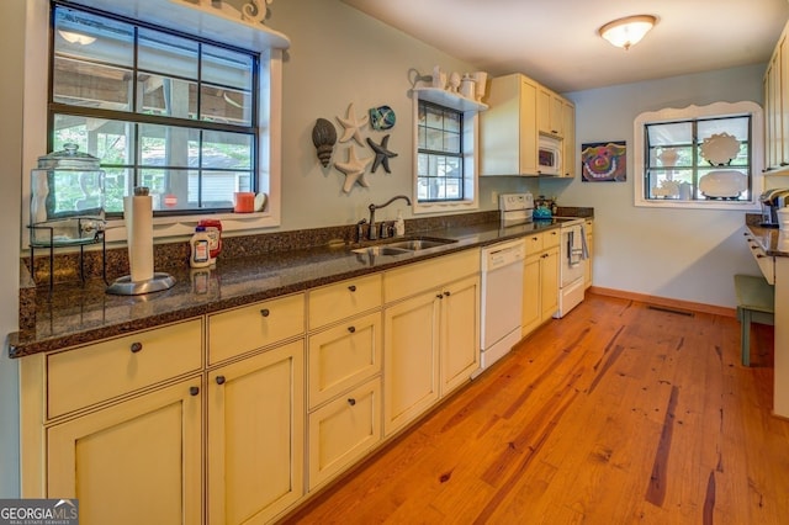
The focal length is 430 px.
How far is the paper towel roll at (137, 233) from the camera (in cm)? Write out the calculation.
Edges: (137, 194), (141, 282)
Real size ≈ 27.8 cm
Apparent size = √((141 - 137)² + (282 - 194)²) = 88 px
Depth = focal length · real size / apparent size = 430 · 27.8 / 88 = 135.8 cm
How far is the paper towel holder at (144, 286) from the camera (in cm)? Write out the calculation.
Edges: (106, 288), (175, 281)
Real size ≈ 21.5 cm
Apparent size = √((175 - 106)² + (288 - 281)²) = 69 px
Depth = focal length · real size / apparent size = 430 · 21.5 / 69 = 134.0 cm
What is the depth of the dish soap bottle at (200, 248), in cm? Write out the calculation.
Edges: (200, 227), (200, 268)
Real size ≈ 16.9 cm
Apparent size = 268 - 227 = 41 px
Depth = focal length · real size / apparent size = 430 · 16.9 / 41 = 177.2 cm
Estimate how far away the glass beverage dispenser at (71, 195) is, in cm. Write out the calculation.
Edges: (67, 143), (67, 246)
Real size ≈ 34.3 cm
Apparent size = 246 - 143 = 103 px
Depth = focal length · real size / apparent size = 430 · 34.3 / 103 = 143.2 cm
